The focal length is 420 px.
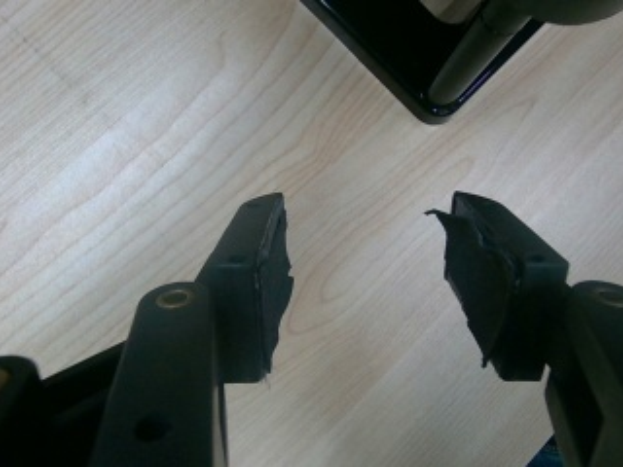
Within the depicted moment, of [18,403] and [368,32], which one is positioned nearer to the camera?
[18,403]

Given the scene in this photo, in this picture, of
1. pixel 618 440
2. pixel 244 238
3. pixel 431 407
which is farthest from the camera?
pixel 431 407

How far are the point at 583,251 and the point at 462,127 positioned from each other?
0.090m

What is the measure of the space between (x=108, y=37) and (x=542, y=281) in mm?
220

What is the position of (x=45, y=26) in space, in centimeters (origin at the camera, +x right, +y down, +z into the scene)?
(-12.7, -10.0, 20.8)

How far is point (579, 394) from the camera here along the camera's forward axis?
2.60 inches

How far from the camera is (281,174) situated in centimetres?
20.7

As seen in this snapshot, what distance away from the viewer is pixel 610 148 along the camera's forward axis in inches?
8.37

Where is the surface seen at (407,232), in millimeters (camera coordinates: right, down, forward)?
(48, 0, 206)

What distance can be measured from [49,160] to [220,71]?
91 mm

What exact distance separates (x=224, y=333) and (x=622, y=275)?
218 mm

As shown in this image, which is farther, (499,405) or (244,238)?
(499,405)

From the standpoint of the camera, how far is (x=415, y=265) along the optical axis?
0.674 ft

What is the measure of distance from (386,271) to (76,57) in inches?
7.15

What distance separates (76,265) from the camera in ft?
0.661

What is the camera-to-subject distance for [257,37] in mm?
211

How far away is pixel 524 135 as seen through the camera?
212mm

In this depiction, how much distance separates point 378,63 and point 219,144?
0.087 m

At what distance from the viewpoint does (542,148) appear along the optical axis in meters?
0.211

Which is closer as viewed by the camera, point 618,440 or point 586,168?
point 618,440

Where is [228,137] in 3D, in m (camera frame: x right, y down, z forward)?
(-0.040, -0.047, 0.207)

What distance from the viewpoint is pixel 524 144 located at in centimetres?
21.1

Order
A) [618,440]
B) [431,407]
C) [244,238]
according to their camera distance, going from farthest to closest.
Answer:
1. [431,407]
2. [244,238]
3. [618,440]
